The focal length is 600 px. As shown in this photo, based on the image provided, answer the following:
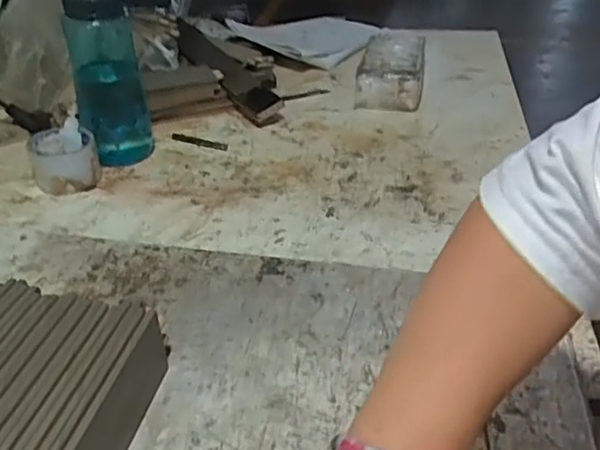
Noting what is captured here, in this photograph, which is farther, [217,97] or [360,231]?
[217,97]

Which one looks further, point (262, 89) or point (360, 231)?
point (262, 89)

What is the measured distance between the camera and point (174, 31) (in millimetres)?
1105

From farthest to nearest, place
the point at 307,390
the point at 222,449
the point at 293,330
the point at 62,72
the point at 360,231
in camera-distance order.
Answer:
the point at 62,72, the point at 360,231, the point at 293,330, the point at 307,390, the point at 222,449

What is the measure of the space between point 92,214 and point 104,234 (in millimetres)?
49

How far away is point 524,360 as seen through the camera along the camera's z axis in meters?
0.293

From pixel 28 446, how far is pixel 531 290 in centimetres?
31.3

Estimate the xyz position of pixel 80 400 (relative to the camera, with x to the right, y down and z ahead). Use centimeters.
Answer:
(-14.7, 11.7, 39.9)

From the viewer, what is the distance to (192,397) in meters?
0.483

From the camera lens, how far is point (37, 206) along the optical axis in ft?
2.510

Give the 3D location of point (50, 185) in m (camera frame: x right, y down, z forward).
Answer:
(-0.333, -0.052, 0.797)

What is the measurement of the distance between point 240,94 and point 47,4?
1.076 feet

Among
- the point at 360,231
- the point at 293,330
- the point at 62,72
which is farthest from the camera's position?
the point at 62,72

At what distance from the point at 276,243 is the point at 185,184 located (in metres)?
0.196

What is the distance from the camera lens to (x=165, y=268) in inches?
24.97

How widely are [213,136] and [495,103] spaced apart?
0.477 meters

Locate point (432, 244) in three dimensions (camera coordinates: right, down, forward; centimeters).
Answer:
(15.3, 2.3, 68.6)

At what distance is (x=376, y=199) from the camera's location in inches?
30.62

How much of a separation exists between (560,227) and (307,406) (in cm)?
26.3

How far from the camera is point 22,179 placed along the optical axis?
81.4cm

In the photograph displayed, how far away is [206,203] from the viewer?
781 millimetres

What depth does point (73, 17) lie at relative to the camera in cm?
77.4

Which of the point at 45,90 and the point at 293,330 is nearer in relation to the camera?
the point at 293,330
